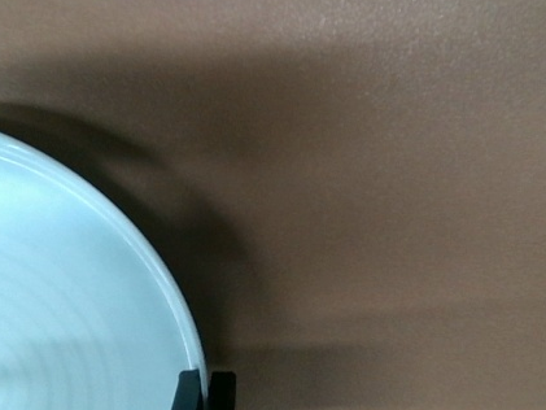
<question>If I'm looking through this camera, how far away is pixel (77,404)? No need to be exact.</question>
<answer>Approx. 16 centimeters</answer>
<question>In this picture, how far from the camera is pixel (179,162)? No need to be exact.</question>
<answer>Approx. 15 centimeters</answer>
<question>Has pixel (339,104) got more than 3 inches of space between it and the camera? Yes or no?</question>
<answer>Yes</answer>
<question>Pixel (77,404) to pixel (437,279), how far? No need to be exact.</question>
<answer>Approx. 12 centimeters</answer>
